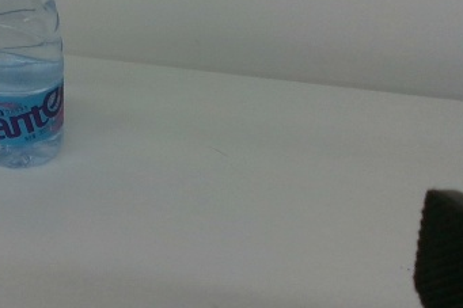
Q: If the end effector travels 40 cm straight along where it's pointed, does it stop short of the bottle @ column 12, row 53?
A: Nope.
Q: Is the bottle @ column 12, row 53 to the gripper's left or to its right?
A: Left, as far as I can tell.
